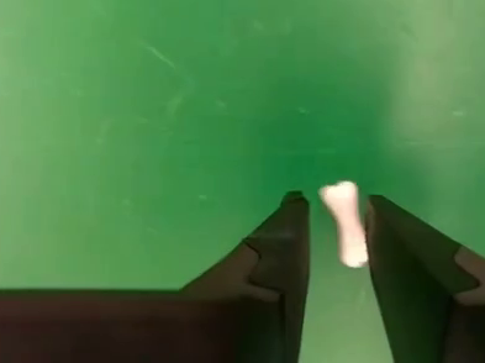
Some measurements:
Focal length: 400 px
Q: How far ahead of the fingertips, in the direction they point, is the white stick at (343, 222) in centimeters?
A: 2.0 cm
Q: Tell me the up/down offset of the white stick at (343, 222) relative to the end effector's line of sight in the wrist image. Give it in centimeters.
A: Down: 1.7 cm
